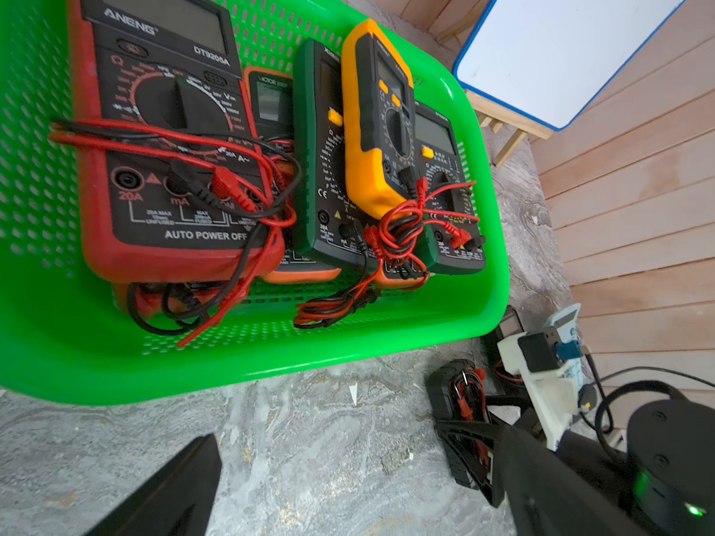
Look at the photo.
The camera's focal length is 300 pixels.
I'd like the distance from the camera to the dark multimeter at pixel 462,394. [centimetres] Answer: 32.3
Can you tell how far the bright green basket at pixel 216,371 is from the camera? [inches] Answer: 5.7
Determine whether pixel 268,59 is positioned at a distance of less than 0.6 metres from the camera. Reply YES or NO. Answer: YES
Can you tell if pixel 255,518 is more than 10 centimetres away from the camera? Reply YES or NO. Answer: YES
